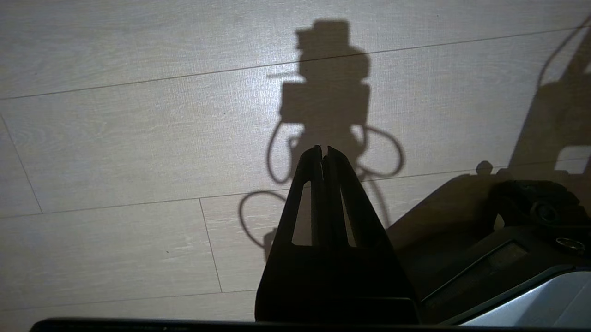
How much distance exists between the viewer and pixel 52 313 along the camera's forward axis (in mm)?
599

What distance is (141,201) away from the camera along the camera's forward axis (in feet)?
1.690

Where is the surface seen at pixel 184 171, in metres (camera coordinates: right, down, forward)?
(-0.183, 0.004, 0.495)

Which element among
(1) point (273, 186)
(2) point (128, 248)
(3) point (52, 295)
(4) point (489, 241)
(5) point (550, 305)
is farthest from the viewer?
(3) point (52, 295)

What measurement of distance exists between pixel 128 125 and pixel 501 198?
58.2cm

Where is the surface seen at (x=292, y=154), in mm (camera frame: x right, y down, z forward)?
(-6, -22, 481)

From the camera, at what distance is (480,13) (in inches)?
16.26

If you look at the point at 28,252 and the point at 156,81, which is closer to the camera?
the point at 156,81

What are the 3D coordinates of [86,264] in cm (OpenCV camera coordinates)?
(-39.5, 18.2, 56.1)

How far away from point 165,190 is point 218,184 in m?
0.092

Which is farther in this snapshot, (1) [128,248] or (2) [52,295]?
(2) [52,295]

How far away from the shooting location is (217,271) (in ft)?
1.822

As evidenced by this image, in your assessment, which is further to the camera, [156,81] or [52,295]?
[52,295]

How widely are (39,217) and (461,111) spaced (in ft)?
2.414

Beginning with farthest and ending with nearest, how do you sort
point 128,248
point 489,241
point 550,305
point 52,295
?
1. point 52,295
2. point 128,248
3. point 489,241
4. point 550,305

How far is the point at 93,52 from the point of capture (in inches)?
17.34

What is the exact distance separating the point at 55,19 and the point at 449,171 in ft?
2.088

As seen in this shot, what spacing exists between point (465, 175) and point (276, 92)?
13.10 inches

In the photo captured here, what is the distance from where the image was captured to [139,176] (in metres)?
0.500

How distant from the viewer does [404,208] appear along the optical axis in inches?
19.99

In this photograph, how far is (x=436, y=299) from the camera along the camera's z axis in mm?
323

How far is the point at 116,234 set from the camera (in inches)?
21.16

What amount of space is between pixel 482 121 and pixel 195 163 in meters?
0.456
